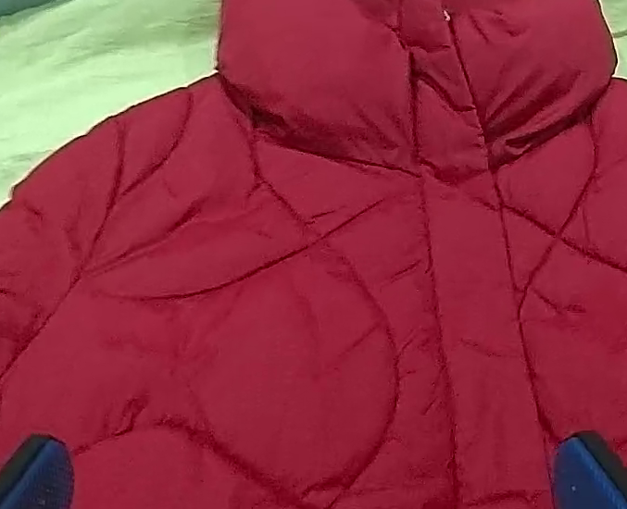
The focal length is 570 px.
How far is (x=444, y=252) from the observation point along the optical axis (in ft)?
0.91

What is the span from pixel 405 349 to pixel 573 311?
0.09m

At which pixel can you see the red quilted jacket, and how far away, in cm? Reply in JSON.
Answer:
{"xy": [389, 371], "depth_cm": 23.6}

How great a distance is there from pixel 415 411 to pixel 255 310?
0.08 meters

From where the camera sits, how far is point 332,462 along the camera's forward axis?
0.21 m

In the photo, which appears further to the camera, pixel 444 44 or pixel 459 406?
pixel 444 44

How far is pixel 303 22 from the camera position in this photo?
0.32 meters

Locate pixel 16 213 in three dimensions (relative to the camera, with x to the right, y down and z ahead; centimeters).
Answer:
(-16.8, -2.4, 29.2)

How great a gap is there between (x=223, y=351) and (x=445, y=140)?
0.17 m

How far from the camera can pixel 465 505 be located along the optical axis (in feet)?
0.67

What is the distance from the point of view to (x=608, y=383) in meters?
0.22

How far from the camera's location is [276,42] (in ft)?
1.04

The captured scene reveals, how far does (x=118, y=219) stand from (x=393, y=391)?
160 millimetres

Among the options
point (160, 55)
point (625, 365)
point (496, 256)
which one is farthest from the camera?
point (160, 55)

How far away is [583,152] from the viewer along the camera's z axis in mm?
297

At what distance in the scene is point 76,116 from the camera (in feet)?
1.16

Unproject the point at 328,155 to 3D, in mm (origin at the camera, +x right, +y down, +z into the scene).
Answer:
(8, -54, 310)

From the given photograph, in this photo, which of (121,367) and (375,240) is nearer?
(121,367)
